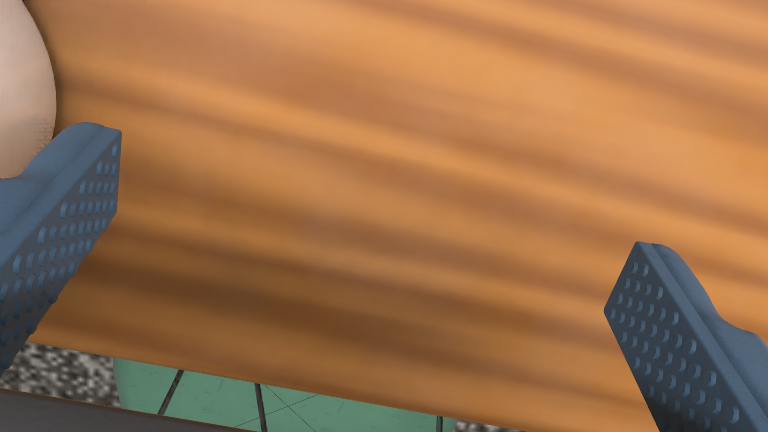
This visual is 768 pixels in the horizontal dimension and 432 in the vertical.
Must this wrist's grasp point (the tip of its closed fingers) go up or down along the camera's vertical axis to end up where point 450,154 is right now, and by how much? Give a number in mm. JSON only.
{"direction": "up", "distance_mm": 21}

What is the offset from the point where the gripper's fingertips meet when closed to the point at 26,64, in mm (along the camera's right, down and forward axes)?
(-93, -42, 32)

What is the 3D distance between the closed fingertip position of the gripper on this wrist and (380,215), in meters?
0.073

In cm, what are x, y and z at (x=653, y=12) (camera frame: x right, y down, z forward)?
(7.5, -5.7, 19.5)

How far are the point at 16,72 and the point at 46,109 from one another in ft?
0.063

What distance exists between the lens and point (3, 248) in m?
0.100

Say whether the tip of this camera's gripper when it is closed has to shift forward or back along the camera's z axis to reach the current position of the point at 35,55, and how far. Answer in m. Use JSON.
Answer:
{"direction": "forward", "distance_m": 0.037}

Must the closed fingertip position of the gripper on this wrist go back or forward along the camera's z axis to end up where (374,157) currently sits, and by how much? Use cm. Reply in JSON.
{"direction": "forward", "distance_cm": 6.4}

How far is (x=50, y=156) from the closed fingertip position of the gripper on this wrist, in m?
0.066

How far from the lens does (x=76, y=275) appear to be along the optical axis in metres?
0.237

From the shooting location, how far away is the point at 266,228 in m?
0.228

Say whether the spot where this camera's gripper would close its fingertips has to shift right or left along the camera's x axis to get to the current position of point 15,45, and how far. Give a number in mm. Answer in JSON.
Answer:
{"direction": "left", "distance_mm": 94}

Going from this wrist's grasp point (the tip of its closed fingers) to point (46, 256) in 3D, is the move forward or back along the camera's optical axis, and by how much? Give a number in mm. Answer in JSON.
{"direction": "back", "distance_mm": 42}

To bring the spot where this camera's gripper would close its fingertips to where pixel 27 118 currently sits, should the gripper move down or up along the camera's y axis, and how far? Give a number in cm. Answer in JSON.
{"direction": "up", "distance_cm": 2.8}

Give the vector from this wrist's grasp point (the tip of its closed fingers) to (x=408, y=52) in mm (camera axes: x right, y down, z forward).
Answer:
(8, -49, 48)

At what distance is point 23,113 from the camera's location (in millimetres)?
182

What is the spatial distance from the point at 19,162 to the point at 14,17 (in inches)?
1.49

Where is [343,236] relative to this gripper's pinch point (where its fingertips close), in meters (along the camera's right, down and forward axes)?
(-0.012, 0.005, 0.077)

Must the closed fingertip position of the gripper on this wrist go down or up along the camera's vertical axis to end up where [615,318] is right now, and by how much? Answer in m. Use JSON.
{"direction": "down", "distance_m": 0.021}

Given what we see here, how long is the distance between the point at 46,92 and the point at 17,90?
0.017m
